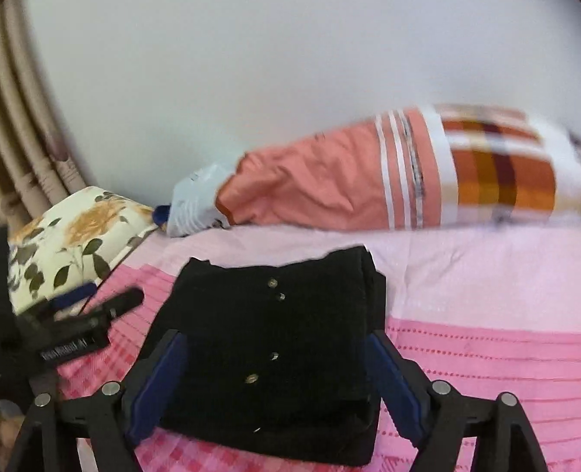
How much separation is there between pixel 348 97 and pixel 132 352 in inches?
20.73

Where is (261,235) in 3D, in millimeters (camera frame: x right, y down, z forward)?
(-46, -2, 428)

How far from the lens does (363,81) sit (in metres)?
0.387

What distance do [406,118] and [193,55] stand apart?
1.412 feet

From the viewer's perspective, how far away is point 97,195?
600 mm

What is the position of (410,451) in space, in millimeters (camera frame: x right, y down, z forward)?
(96, 160, 137)

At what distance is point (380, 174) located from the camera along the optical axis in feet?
1.093

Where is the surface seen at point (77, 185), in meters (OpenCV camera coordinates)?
(-0.782, -0.213, 0.741)

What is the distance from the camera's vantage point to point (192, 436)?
0.178m

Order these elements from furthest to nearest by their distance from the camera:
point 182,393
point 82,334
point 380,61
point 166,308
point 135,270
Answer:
point 135,270 > point 380,61 > point 166,308 > point 182,393 > point 82,334

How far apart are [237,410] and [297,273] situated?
147mm

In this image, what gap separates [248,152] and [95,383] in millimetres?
509

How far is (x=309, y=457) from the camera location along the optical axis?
14.8 cm

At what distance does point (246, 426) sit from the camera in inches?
6.58

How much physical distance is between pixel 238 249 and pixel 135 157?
20.45 inches

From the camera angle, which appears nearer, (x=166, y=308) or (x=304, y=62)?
(x=166, y=308)

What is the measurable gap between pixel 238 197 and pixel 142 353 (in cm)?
28.6

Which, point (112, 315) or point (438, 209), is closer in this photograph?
point (112, 315)

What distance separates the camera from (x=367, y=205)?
1.151ft

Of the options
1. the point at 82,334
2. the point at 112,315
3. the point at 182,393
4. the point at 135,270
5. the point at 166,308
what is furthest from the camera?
the point at 135,270

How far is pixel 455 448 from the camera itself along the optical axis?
42 mm

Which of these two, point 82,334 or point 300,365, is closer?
point 82,334

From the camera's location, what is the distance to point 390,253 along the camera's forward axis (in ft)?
1.046
